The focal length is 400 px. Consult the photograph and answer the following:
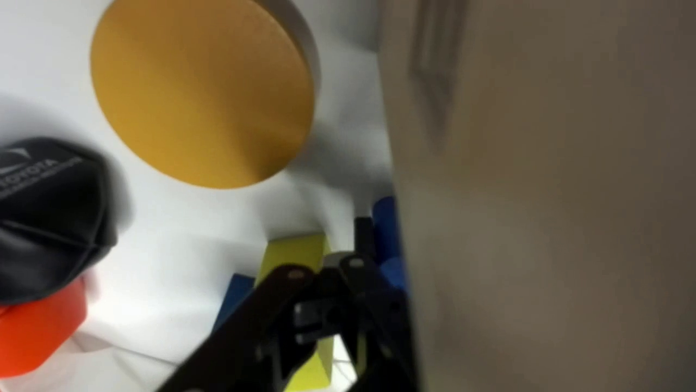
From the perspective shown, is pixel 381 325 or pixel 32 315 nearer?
pixel 381 325

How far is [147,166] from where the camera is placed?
0.164 meters

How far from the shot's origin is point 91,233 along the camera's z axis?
143mm

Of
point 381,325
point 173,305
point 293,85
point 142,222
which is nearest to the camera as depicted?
point 381,325

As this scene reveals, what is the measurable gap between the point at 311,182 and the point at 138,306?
123 millimetres

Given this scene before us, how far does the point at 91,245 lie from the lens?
143 millimetres

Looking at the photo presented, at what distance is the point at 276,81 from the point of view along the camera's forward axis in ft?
0.412

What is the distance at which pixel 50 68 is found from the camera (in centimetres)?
14.1

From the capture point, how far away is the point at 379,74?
134mm

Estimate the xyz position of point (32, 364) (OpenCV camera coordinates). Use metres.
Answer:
(-0.132, 0.069, 0.166)

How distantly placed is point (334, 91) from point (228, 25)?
0.141 ft

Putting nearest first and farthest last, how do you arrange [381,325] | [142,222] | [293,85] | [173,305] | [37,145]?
1. [381,325]
2. [293,85]
3. [37,145]
4. [142,222]
5. [173,305]

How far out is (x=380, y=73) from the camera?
0.426 ft

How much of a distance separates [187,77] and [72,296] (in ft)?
0.407

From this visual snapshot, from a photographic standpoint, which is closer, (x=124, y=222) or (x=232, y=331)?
(x=232, y=331)

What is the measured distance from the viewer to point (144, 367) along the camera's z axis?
23.2cm

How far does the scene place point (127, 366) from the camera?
0.743ft

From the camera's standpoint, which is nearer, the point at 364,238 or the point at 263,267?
the point at 364,238

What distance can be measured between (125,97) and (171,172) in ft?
0.095

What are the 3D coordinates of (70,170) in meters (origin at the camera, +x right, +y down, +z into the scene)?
(-0.103, -0.010, 0.146)

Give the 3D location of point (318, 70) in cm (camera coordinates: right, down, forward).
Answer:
(-1.2, -4.5, 14.1)

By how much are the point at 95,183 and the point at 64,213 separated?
17mm

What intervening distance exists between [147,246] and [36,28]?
0.097m
